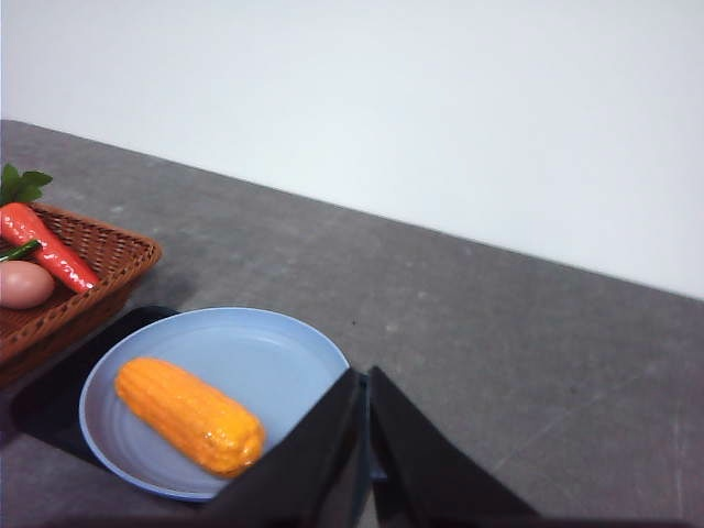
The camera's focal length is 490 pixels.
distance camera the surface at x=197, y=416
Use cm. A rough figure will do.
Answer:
The camera is 33 centimeters from the surface at x=197, y=416.
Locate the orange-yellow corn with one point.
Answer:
x=190, y=413
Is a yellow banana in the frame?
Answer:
nope
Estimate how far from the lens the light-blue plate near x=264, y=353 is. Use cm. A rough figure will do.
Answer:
The depth is 45 centimeters.
